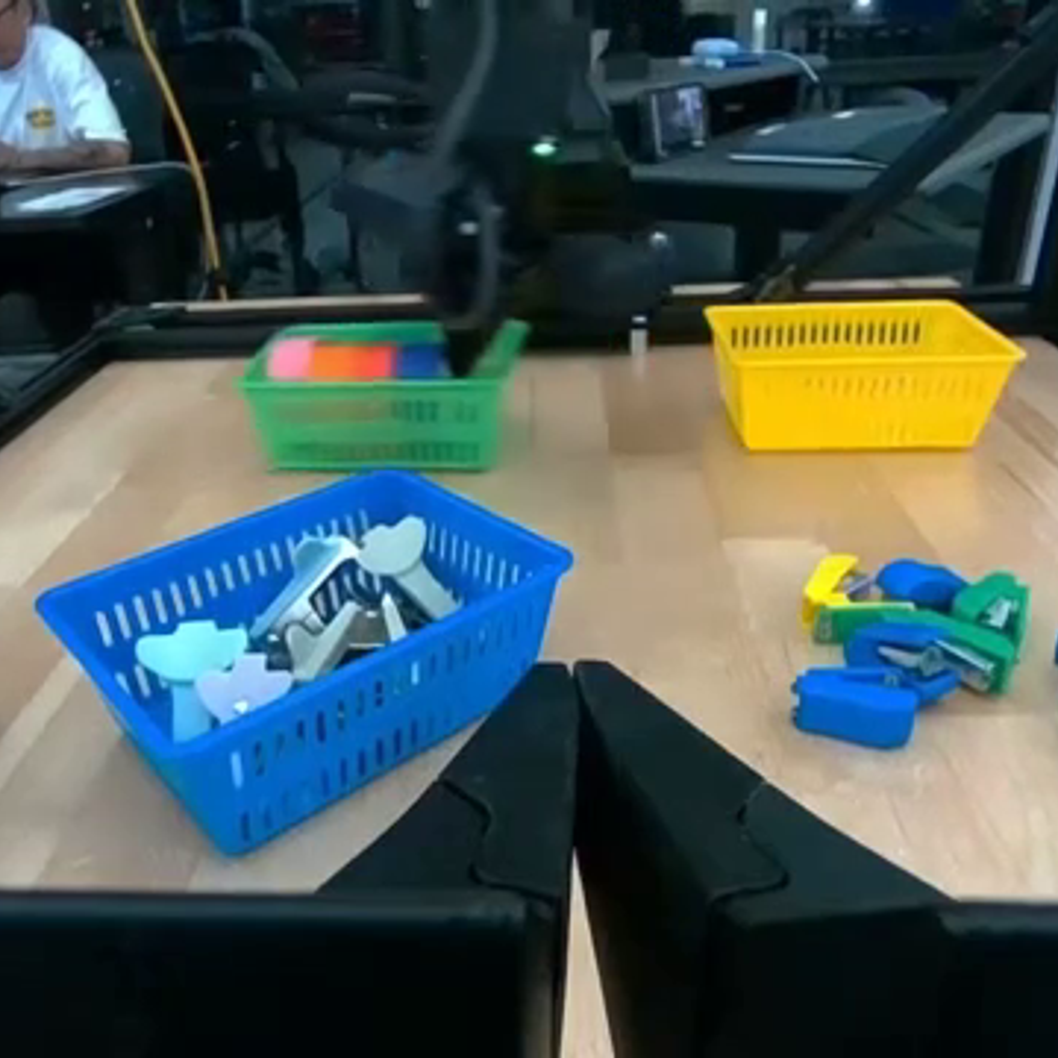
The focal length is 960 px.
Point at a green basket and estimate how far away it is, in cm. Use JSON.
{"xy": [418, 424], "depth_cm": 51.7}
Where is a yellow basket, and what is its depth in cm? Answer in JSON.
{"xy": [856, 371], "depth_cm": 49.1}
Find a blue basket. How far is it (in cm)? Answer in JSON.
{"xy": [280, 762], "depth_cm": 27.5}
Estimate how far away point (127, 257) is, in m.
2.131
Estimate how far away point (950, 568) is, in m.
0.412
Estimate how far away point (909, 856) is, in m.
0.274
